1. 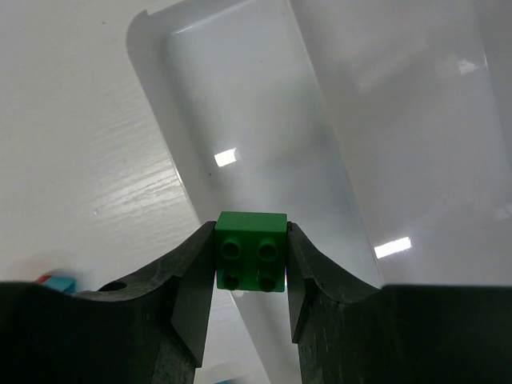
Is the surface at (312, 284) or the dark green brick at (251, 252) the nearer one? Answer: surface at (312, 284)
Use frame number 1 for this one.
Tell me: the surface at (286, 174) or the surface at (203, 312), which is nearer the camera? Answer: surface at (203, 312)
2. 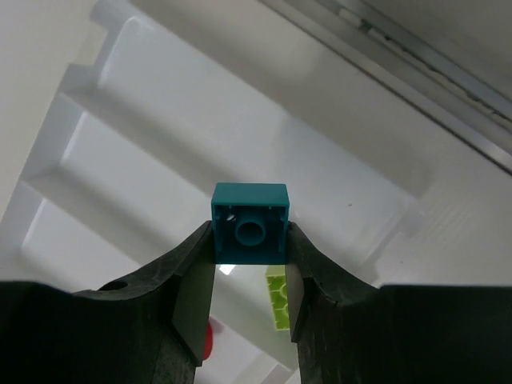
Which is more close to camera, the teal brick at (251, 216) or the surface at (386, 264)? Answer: teal brick at (251, 216)
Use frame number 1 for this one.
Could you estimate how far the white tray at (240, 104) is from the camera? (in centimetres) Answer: 20
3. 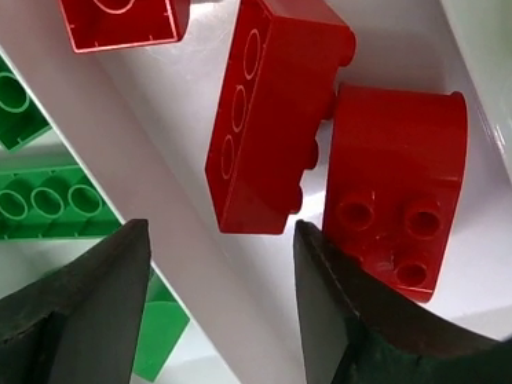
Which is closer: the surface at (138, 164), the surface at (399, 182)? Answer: surface at (399, 182)
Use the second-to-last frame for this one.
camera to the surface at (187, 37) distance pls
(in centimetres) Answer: 23
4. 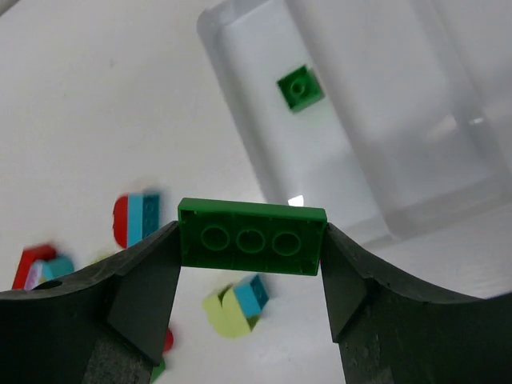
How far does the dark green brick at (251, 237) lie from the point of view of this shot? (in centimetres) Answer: 14
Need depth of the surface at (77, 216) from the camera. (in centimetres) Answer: 40
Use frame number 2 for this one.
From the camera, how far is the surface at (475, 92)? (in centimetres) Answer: 21
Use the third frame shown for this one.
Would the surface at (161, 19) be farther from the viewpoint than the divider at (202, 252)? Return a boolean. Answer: False
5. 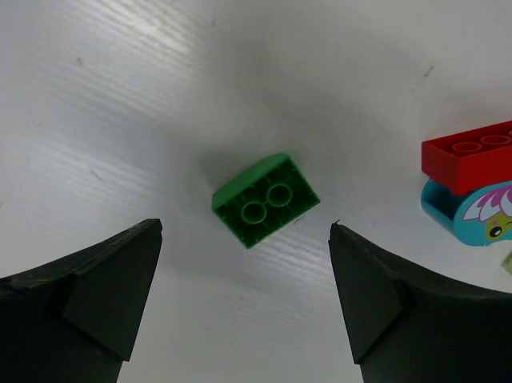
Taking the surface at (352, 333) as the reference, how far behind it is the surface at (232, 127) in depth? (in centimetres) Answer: 5
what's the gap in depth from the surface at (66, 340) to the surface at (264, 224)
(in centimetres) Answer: 9
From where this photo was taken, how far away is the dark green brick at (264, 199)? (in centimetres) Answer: 16
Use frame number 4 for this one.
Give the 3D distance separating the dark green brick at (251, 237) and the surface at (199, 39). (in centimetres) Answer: 28
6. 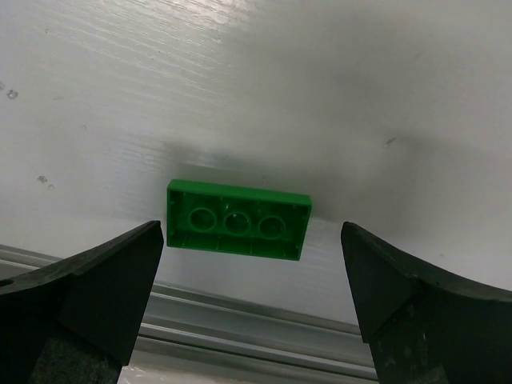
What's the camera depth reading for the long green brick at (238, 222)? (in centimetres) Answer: 15
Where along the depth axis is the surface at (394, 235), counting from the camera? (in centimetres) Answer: 16
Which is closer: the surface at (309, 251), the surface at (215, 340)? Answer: surface at (309, 251)
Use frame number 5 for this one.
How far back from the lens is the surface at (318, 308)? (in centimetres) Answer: 22
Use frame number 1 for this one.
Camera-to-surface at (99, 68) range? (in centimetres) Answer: 20
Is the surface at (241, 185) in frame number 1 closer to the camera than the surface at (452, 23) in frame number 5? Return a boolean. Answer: False
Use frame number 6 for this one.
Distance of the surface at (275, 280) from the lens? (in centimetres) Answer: 17
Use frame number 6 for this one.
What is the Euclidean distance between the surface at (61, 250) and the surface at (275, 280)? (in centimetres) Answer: 11
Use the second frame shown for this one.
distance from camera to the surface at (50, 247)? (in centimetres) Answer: 29
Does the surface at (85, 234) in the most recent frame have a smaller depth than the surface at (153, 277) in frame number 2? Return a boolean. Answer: False
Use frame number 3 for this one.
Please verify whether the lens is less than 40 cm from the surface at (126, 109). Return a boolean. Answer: True
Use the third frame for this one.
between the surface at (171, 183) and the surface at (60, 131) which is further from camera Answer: surface at (171, 183)
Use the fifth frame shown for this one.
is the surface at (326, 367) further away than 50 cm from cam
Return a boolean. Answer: False
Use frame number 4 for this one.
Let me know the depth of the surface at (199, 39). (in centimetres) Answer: 34
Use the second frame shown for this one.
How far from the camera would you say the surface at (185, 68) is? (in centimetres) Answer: 24
